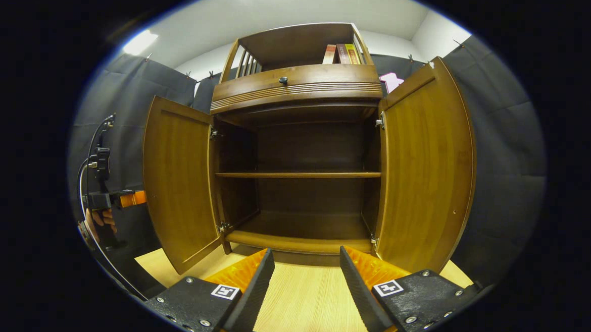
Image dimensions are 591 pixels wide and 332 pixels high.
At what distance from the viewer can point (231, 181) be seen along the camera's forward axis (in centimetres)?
67.2

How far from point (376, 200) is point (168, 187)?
659mm

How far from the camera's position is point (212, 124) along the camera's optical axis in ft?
1.767

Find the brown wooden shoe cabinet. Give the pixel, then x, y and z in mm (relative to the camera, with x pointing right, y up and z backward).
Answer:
(299, 96), at (10, 236, -445)

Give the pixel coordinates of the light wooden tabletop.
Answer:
(304, 301)

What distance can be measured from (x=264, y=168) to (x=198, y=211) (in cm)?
48.9

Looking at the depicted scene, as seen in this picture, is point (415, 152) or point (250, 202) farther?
point (250, 202)

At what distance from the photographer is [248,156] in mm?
816

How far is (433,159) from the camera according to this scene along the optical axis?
0.609 feet

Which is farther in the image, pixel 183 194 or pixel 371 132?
pixel 371 132

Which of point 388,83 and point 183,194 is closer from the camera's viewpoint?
point 183,194

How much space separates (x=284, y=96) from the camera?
45.5 cm

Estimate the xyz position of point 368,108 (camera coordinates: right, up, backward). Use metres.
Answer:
(0.226, 0.207, -0.439)

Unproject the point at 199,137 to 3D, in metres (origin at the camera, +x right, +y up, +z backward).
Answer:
(-0.336, 0.117, -0.492)

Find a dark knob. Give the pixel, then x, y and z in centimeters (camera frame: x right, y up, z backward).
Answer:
(283,80), at (-4.0, 29.9, -43.4)

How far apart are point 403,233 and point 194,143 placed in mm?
662

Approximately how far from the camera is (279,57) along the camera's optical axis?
79.4 cm

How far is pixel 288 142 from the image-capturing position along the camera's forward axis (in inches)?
34.16

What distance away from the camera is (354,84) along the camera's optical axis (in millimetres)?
407

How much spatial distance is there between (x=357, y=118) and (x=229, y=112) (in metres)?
0.500
